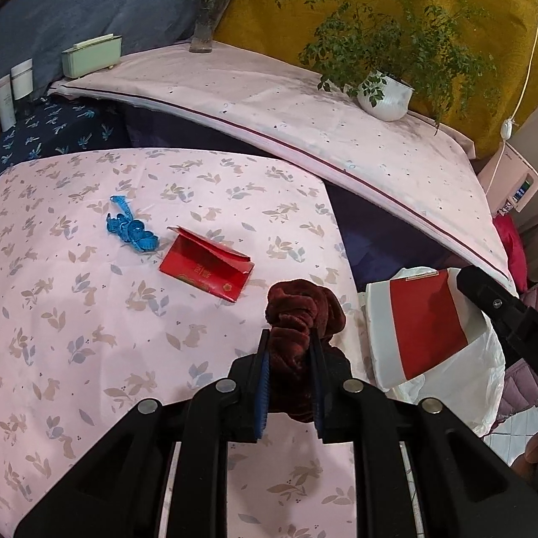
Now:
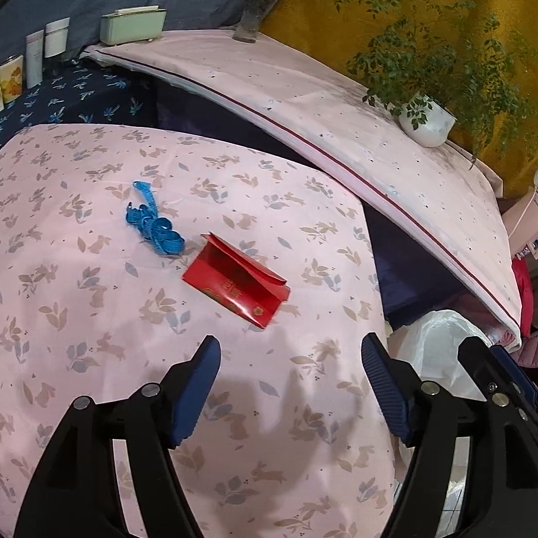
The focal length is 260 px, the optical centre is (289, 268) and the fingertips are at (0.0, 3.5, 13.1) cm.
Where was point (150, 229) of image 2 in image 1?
[126, 231]
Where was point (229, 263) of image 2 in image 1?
[197, 249]
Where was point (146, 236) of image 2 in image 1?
[125, 239]
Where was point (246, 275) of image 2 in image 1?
[212, 257]
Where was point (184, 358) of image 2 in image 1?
[167, 337]
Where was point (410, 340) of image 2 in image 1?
[380, 297]
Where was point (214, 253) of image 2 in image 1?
[184, 243]
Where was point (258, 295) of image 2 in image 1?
[226, 273]
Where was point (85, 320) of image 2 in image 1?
[81, 318]
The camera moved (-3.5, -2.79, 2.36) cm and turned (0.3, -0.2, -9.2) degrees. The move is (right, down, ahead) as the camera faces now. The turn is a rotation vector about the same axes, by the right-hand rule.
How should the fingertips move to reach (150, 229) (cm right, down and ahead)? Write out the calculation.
Match in image 1: (126, 231)
Lens distortion: too large to triangulate
Depth by eye ≈ 20.5 cm
Right of the camera ≈ -12.3 cm
Down from the camera ≈ -3.5 cm
From the fingertips = (right, down, depth) − fingertips = (-12.3, -3.5, 20.5) − (0.0, 3.5, 13.1) = (-12.3, -7.0, 7.4) cm
Between the fingers? no
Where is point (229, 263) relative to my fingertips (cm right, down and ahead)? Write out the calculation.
Match in image 1: (197, 249)
Lens distortion: too large to triangulate
Depth by eye ≈ 23.7 cm
Right of the camera = (x − centre x) × depth ÷ focal length = (229 − 289) × 23.7 ÷ 260 = -5.5 cm
Down from the camera = (y − centre y) × depth ÷ focal length = (263 − 268) × 23.7 ÷ 260 = -0.5 cm
From the fingertips = (right, down, depth) − fingertips = (-5.5, -0.5, 23.7) − (0.0, 3.5, 13.1) = (-5.5, -4.0, 10.6) cm
Between the fingers? no
